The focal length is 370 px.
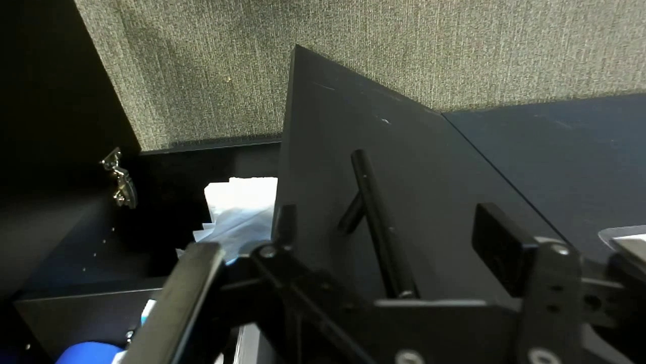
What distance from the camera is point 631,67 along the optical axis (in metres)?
0.76

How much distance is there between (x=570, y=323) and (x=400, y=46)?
717 mm

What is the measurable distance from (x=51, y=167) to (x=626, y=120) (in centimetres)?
85.5

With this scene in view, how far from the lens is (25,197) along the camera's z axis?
45.2 centimetres

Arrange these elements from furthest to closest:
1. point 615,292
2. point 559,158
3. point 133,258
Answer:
point 133,258 → point 559,158 → point 615,292

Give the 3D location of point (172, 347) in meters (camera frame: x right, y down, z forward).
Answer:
(-0.032, 0.035, 0.079)

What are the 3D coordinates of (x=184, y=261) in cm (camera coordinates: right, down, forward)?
(-4.1, 2.3, 11.0)

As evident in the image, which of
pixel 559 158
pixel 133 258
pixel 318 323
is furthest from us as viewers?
pixel 133 258

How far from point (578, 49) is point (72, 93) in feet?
3.01

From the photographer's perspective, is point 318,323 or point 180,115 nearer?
point 318,323

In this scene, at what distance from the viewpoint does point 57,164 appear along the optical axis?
514mm

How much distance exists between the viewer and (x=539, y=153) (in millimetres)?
508

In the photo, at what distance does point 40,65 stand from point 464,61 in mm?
718

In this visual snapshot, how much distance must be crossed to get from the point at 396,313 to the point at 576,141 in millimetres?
587

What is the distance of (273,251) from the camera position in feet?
0.39

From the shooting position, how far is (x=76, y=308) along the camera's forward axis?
0.42 meters

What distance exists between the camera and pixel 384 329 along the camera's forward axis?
75 millimetres

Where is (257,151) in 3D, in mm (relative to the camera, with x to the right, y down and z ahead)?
(-129, -61, 718)

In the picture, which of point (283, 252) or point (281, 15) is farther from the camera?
point (281, 15)

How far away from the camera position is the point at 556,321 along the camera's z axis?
7.9 cm

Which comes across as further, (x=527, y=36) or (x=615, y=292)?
(x=527, y=36)

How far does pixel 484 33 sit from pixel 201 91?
1.879 ft

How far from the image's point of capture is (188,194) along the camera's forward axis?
75.5 centimetres
